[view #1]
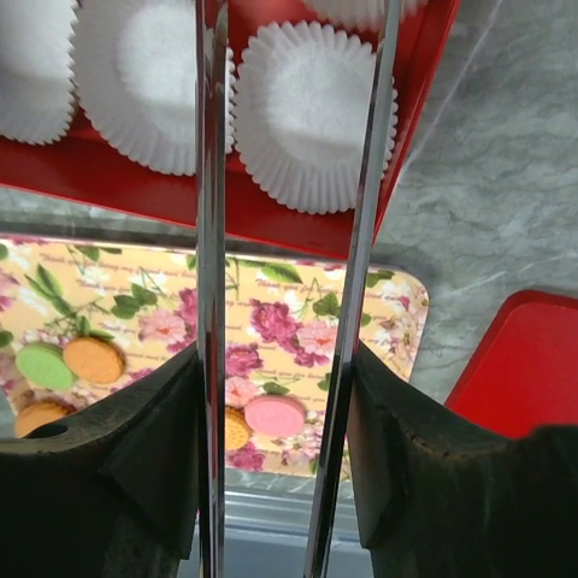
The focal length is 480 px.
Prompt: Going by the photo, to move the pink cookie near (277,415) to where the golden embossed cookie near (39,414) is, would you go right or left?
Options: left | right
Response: left

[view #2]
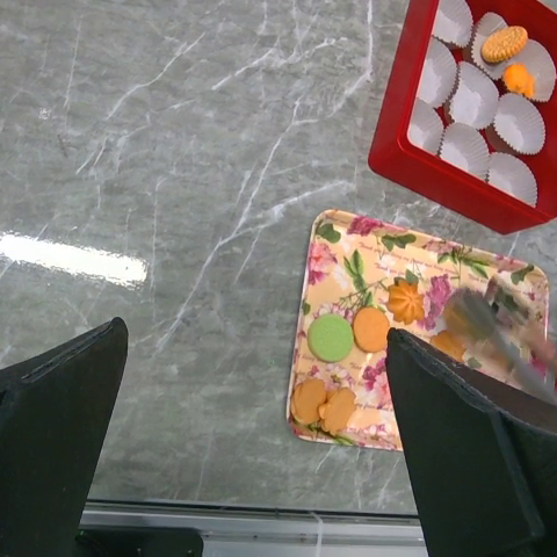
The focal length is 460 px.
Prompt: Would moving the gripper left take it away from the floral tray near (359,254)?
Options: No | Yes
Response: Yes

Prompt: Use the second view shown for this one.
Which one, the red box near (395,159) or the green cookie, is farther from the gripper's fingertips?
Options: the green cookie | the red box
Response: the red box

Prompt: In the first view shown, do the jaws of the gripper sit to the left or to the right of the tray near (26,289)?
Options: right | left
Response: right

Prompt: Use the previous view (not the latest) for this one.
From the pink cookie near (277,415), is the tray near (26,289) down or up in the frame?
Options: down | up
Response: up

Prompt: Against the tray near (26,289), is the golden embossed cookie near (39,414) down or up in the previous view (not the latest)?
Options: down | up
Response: down

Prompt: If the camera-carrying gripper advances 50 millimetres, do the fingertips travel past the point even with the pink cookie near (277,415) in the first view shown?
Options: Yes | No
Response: No

